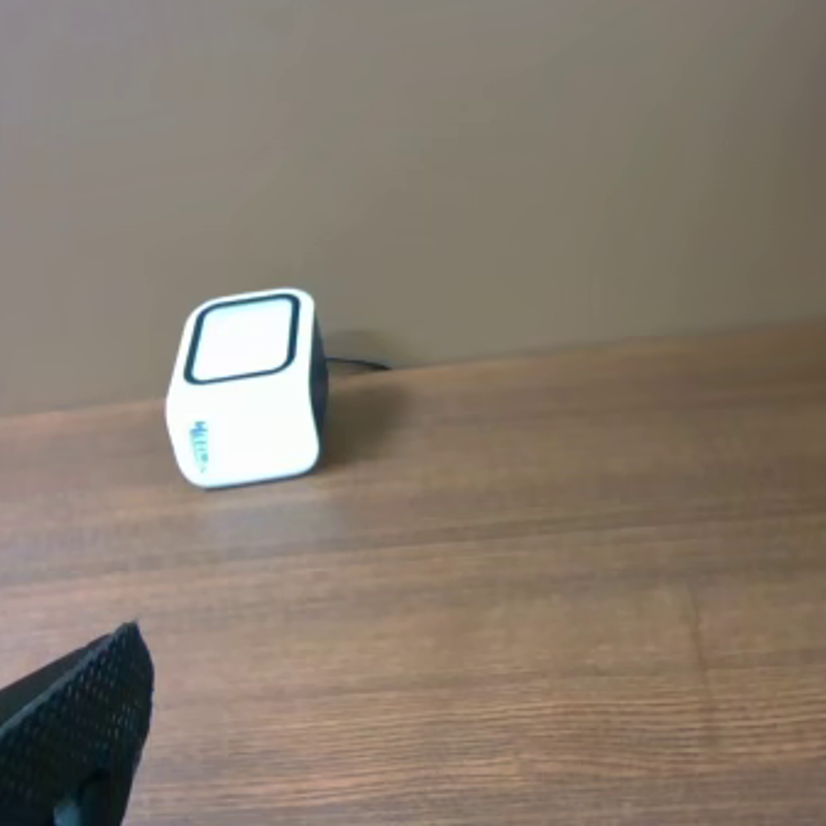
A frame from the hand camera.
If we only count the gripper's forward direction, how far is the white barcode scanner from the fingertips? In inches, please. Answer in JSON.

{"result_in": 14.9}

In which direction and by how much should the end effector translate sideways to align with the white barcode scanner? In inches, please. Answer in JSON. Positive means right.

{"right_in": -7.0}

